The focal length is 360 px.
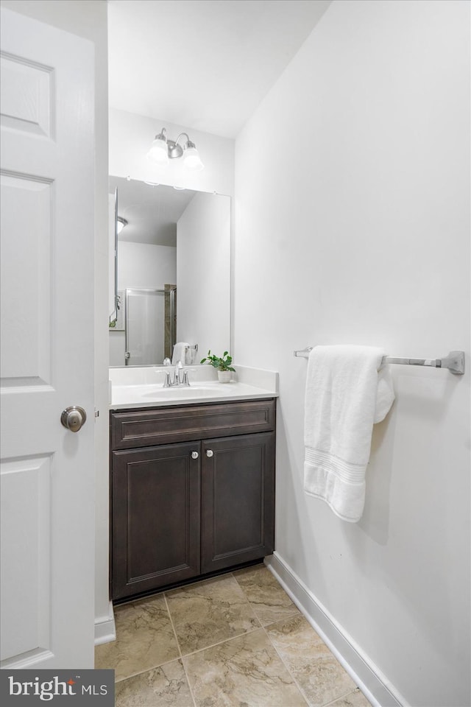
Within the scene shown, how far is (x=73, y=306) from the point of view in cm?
106

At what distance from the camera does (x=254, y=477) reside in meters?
1.79

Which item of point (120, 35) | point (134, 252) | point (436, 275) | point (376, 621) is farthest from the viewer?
point (134, 252)

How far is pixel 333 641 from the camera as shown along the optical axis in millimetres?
1364

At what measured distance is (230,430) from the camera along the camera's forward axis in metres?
1.73

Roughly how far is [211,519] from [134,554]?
365mm

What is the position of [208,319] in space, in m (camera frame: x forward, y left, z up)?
(2.29, 0.17, 0.21)

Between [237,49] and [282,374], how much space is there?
4.98 ft

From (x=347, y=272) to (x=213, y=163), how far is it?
55.9 inches

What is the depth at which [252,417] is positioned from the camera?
1.79 meters

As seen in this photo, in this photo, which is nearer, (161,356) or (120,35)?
(120,35)

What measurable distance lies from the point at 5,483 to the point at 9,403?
0.22 meters

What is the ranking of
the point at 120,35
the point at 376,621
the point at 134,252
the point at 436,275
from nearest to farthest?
the point at 436,275 → the point at 376,621 → the point at 120,35 → the point at 134,252

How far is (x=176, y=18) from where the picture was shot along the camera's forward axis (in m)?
1.48

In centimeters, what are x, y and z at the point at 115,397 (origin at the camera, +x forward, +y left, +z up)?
(169, 57, -21)

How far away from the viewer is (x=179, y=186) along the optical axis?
2182mm

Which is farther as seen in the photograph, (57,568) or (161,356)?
(161,356)

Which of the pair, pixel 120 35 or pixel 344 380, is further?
pixel 120 35

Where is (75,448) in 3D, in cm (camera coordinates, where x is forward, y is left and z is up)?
(106, 47, -28)

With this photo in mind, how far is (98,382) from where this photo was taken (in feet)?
4.60

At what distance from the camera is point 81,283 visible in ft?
3.51

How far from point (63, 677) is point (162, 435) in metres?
0.81

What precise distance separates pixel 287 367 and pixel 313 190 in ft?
2.63
